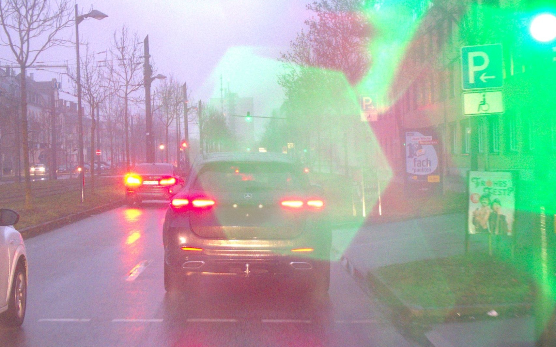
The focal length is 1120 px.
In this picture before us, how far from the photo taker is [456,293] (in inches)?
451

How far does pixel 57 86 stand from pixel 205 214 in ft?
159

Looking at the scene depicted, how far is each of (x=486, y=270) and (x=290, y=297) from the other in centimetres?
336

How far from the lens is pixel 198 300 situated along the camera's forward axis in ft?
37.6

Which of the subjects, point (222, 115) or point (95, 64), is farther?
point (95, 64)

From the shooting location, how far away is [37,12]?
29.9m

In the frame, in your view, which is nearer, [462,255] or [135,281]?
[135,281]

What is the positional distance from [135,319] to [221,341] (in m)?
0.98

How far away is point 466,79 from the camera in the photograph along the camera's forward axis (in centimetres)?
1527

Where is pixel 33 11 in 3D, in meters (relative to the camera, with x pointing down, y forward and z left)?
(-4.30, 29.76, 6.52)

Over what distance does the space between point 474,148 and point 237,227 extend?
16.2 ft

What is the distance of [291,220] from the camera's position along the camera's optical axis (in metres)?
11.6

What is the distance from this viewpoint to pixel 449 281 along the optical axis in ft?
40.3

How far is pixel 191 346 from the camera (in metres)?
11.3

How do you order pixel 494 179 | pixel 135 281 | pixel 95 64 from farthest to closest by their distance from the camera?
pixel 95 64
pixel 494 179
pixel 135 281

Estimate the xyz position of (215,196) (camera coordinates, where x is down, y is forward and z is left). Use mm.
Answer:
(239, 11549, 651)

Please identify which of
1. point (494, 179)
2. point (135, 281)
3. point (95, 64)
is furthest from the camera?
point (95, 64)

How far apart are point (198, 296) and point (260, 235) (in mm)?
885

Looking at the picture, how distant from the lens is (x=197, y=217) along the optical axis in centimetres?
1152

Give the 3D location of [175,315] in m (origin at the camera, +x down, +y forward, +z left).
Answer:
(1.44, 11.42, 1.05)

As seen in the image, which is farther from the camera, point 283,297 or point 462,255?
point 462,255

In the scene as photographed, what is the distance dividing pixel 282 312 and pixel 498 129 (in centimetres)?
520

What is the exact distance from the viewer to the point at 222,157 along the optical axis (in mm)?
11589
